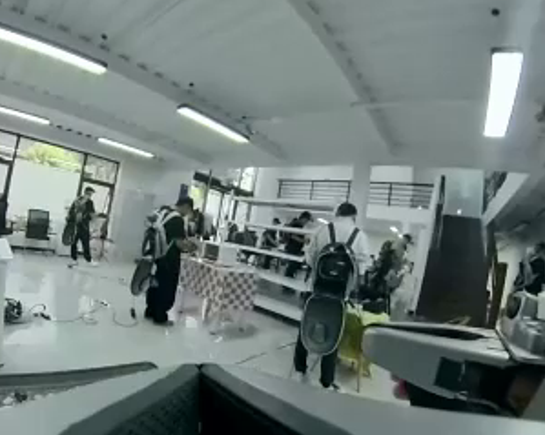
distant one of the spot at pixel (143, 0), the spot at pixel (378, 122):
the spot at pixel (378, 122)
distant one of the spot at pixel (319, 153), the spot at pixel (414, 44):
the spot at pixel (319, 153)
distant one of the spot at pixel (285, 102), the spot at pixel (330, 19):
the spot at pixel (285, 102)
distance from camera to the spot at pixel (192, 341):
2.63 m
